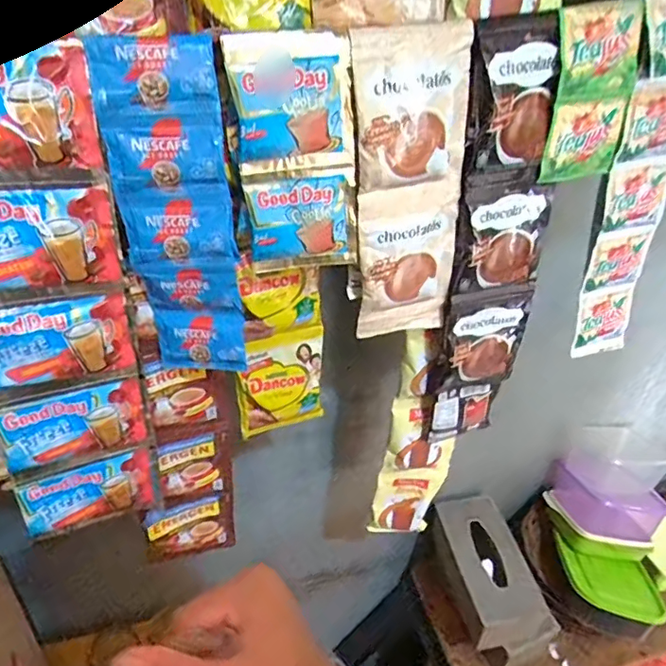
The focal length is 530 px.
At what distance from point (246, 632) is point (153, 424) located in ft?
0.981

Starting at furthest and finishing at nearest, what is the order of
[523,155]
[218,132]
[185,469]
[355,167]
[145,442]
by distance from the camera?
[185,469], [145,442], [523,155], [355,167], [218,132]

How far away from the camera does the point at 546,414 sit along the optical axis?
3.696 feet

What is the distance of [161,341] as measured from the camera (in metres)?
0.464

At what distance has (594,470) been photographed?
1.097 metres

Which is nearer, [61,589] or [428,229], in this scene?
[428,229]

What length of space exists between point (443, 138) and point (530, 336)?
665 millimetres

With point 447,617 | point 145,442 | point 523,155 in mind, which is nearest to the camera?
point 523,155

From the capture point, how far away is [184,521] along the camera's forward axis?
2.036ft

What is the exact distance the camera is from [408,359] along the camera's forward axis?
1.935 feet

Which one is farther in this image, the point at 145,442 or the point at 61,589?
the point at 61,589

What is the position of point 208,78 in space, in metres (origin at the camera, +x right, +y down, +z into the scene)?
(-0.081, -0.166, 0.343)

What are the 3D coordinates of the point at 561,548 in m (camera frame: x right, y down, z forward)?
(0.431, 0.406, 0.993)

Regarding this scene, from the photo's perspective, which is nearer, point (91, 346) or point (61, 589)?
point (91, 346)

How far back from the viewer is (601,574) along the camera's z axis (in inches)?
35.52

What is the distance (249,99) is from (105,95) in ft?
0.300

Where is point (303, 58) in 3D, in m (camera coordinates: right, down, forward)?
(-0.020, -0.186, 0.357)

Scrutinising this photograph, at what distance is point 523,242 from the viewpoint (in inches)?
19.83

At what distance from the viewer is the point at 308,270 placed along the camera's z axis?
480mm

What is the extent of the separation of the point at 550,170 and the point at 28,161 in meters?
0.414

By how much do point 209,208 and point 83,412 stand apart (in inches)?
8.54

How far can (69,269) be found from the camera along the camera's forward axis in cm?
38.4

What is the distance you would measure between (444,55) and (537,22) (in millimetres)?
77
